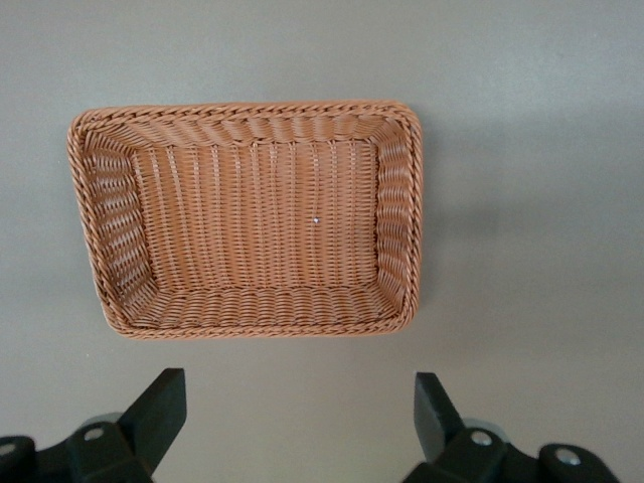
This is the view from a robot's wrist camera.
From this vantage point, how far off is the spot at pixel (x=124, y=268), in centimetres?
43.7 cm
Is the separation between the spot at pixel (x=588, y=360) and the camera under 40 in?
yep
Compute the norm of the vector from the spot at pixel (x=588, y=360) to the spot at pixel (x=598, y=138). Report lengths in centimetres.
28.8 cm
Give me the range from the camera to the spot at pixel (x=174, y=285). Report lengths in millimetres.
476 mm
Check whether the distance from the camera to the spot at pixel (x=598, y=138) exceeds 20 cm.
yep
